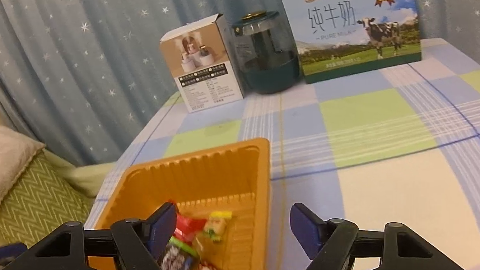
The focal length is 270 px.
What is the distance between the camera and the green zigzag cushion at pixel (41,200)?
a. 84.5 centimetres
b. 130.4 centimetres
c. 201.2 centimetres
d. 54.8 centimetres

a

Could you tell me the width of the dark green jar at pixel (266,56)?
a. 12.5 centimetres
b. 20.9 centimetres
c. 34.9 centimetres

a

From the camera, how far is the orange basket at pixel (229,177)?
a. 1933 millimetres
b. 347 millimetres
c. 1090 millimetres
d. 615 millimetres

b

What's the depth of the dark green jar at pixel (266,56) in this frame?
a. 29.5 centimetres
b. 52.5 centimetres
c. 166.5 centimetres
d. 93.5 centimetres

b

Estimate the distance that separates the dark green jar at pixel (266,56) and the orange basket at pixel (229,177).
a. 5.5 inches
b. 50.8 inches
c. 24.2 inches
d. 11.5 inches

d

